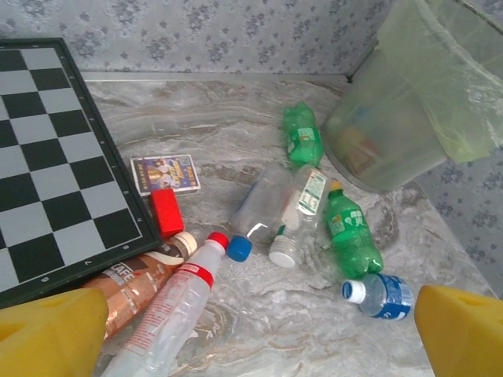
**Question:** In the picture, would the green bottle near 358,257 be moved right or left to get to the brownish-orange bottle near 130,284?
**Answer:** Left.

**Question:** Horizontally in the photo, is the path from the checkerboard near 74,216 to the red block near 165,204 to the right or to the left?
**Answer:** Right.

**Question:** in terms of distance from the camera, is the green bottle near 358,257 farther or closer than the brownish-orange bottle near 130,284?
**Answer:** Farther.

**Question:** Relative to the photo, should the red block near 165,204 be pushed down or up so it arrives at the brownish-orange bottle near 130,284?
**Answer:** Down.

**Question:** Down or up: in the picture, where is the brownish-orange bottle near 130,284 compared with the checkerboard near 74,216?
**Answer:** Down.

